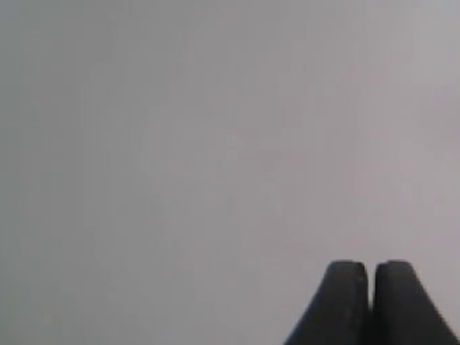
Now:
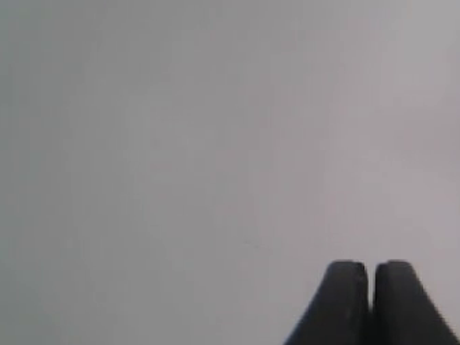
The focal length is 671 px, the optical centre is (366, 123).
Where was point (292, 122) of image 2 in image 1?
[325, 122]
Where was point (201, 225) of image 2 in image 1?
[245, 231]
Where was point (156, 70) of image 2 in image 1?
[188, 82]
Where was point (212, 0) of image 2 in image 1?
[237, 8]
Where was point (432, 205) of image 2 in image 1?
out of view
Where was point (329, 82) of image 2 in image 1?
[358, 79]
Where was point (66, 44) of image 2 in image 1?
[101, 64]
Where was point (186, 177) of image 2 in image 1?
[226, 185]
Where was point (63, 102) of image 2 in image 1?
[103, 121]
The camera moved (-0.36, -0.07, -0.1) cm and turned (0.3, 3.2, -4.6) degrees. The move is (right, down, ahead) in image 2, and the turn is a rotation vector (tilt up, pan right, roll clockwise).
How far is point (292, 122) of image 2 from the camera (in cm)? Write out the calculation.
Same point in image 1: (325, 122)
Lens distortion: small
With the camera's turn undone = (325, 122) rotated by (-0.3, -3.2, 4.6) degrees = (287, 121)
Shift in x = 287 - 292 = -5 px, too small to triangulate
Depth ≈ 58.1 cm
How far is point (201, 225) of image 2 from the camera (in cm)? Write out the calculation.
Same point in image 1: (245, 231)
Lens distortion: small
With the camera's turn undone = (245, 231) rotated by (-0.3, -3.2, 4.6) degrees = (197, 224)
Shift in x = 197 - 201 = -4 px, too small to triangulate
Depth ≈ 65.0 cm
